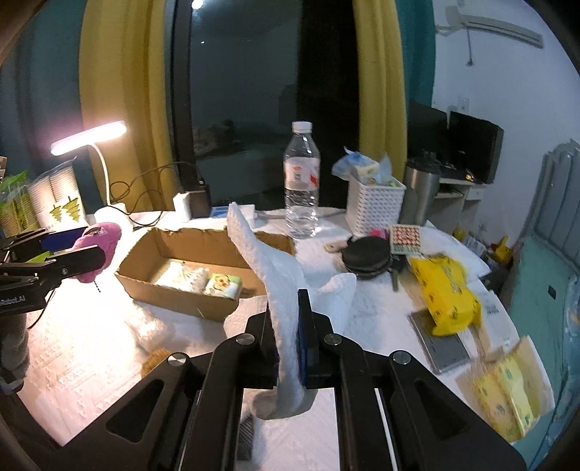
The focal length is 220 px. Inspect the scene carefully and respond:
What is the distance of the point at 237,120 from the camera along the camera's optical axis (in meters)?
0.793

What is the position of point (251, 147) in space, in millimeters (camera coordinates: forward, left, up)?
(880, 152, 375)

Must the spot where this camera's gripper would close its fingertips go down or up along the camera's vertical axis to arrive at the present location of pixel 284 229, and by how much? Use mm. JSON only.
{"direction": "up", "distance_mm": 52}

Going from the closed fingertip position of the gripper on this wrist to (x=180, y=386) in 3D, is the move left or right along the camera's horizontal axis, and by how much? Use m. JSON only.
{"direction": "left", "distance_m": 0.035}

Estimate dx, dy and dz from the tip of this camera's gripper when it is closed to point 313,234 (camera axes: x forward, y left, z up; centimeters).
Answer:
(32.9, -5.3, 3.9)

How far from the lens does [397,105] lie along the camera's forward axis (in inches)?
30.30

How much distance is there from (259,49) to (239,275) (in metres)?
0.874

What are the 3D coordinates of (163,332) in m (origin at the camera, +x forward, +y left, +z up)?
(0.232, 0.156, -0.122)

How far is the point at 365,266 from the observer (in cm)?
32.5

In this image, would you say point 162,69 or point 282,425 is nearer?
point 282,425

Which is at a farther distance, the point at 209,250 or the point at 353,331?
the point at 209,250

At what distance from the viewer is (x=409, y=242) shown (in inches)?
14.41

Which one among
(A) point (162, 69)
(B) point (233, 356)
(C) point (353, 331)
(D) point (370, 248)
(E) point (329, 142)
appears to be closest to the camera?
(B) point (233, 356)

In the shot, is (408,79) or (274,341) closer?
(274,341)

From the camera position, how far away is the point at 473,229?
1.423m

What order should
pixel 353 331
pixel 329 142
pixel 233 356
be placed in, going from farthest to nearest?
pixel 329 142 → pixel 353 331 → pixel 233 356

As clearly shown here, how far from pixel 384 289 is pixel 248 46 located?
3.100 feet

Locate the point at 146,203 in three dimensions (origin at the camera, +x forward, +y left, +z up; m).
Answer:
(0.630, 0.468, 0.110)

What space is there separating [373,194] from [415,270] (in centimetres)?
16.4

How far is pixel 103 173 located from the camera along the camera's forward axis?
0.491m

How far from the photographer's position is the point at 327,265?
0.378 metres

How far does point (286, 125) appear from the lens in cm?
89.3

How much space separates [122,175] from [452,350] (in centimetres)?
84.6

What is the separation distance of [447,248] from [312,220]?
0.271 m

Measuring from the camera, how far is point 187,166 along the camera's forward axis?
783mm

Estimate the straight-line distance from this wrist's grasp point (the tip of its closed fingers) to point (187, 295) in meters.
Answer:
0.167

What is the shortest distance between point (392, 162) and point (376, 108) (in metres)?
0.276
